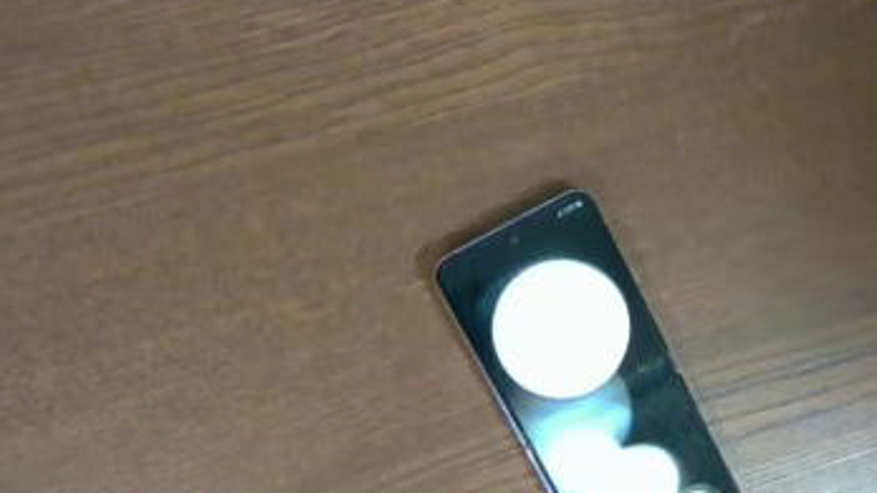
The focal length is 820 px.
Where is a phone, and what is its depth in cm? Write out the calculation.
Position in the image: (539, 289)
Edges: (519, 434), (670, 359)
Size in the image = √((670 - 519)² + (434 - 359)²) = 169 px
Real size ≈ 7.0 cm
Depth = focal length × real size / size in the image = 820 × 7.0 / 169 = 34.0 cm
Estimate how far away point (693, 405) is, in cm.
34.7
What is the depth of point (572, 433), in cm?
33.7
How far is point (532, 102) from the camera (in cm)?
33.1
